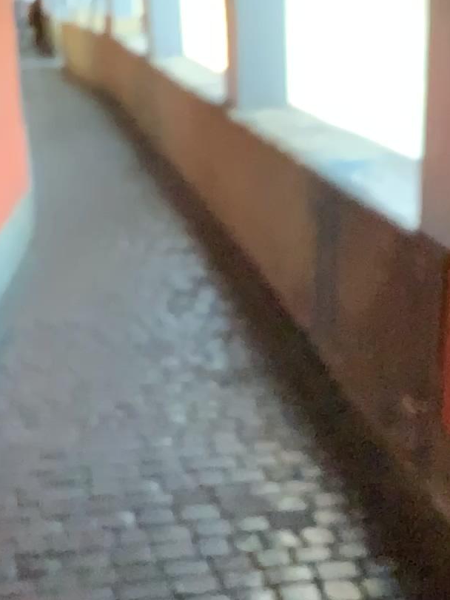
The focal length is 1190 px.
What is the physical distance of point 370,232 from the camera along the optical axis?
353 cm

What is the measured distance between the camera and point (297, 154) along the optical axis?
4.57m

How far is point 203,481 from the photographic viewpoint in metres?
3.14

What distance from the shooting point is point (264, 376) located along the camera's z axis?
3858mm

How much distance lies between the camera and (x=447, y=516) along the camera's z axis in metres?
2.83

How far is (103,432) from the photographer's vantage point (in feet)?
11.3

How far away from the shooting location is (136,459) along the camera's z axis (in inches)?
129

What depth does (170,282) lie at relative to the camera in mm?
4653

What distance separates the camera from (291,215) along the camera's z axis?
449 centimetres
